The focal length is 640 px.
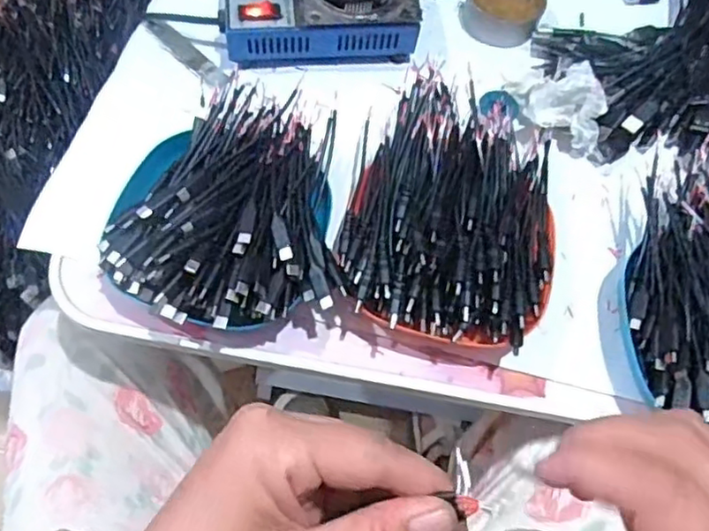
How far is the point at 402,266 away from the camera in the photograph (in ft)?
1.290

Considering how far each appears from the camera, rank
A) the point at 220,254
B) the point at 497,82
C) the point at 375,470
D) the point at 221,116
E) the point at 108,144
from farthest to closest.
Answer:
the point at 497,82
the point at 108,144
the point at 221,116
the point at 220,254
the point at 375,470

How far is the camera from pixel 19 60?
0.773 metres

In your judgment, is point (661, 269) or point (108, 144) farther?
point (108, 144)

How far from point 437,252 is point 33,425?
0.327 meters

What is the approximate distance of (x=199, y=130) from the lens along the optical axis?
0.427 m

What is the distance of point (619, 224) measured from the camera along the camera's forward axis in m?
0.477

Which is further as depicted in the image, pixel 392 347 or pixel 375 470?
pixel 392 347

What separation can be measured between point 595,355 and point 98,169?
373 mm

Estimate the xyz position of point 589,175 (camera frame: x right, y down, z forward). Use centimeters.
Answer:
(17.9, -6.9, 49.7)

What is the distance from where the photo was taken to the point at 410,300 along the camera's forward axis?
0.388m

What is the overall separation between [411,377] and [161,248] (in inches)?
6.99

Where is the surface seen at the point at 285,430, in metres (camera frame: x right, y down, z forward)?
(-0.023, 0.055, 0.214)

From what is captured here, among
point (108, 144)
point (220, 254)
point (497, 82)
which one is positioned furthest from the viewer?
point (497, 82)

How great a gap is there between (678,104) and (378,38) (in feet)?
0.779

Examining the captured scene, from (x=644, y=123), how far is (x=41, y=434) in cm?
51.2

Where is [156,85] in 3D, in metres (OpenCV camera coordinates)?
(-0.156, -0.143, 0.500)

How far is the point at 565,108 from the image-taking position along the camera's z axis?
0.483 m

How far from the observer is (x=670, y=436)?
205 mm

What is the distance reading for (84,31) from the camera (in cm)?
78.4

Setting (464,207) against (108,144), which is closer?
(464,207)

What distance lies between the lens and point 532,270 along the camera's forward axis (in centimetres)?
41.3
